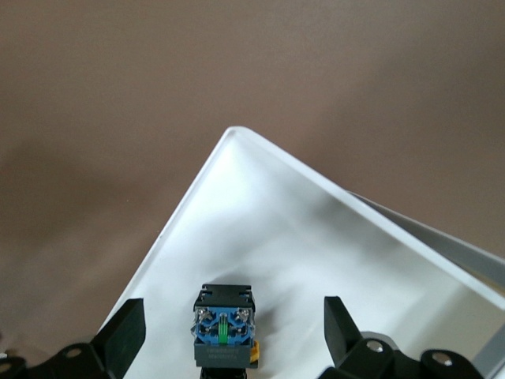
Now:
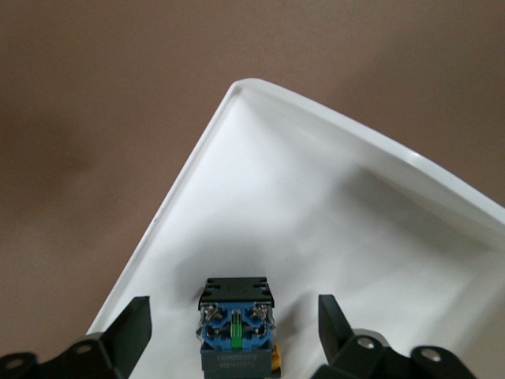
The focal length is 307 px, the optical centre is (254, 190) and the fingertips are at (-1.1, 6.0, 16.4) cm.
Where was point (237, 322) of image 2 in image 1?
[224, 323]
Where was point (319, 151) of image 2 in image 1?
[298, 184]
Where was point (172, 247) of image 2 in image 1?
[174, 258]
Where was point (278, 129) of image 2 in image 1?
[265, 165]
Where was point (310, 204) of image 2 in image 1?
[290, 226]
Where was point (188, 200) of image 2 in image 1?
[188, 221]
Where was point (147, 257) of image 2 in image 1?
[154, 265]
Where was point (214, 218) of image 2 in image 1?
[209, 235]
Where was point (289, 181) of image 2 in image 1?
[272, 207]
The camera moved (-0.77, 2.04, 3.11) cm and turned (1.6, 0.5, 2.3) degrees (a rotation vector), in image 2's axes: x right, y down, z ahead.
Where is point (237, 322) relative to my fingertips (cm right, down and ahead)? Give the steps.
In image 1: (224, 323)
Lens distortion: small
With the camera's turn undone = (224, 323) rotated by (-1.6, -0.5, -2.3) degrees = (227, 335)
Parallax in y = 335 - 322 = 13 px
Pixels from centre = 335 - 190 = 145 px
Depth = (focal length * move down - pixels from centre * move ahead) / parallax = (307 * 2.04 - 145 * 3.11) / 13 = (626.28 - 450.95) / 13 = 175.33 / 13 = 13.5 cm
Right of the camera = (x - centre x) * depth / focal length = (237 - 254) * 13.5 / 307 = -0.7 cm
Down from the camera = (y - centre y) * depth / focal length = (322 - 190) * 13.5 / 307 = 5.8 cm
Offset = (right, down, depth) - fingertips = (-0.7, 5.8, 13.5) - (-1.1, 6.0, 16.4) = (0.4, -0.2, -2.9) cm
If I closed now, would that point be between the fingertips? maybe
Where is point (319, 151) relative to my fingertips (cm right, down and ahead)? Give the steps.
In image 1: (298, 184)
Lens distortion: small
With the camera's turn undone = (298, 184) rotated by (-1.6, -0.5, -2.3) degrees = (295, 191)
Parallax in y = 191 - 151 = 40 px
Pixels from centre = 191 - 190 = 1 px
Depth = (focal length * move down - pixels from centre * move ahead) / parallax = (307 * 2.04 - 1 * 3.11) / 40 = (626.28 - 3.11) / 40 = 623.17 / 40 = 15.6 cm
Right of the camera = (x - centre x) * depth / focal length = (319 - 254) * 15.6 / 307 = 3.3 cm
Down from the camera = (y - centre y) * depth / focal length = (151 - 190) * 15.6 / 307 = -2.0 cm
Offset = (right, down, depth) - fingertips = (3.3, -2.0, 15.6) - (-1.1, 6.0, 16.4) = (4.4, -8.0, -0.8) cm
If I closed now, would that point be between the fingertips? no
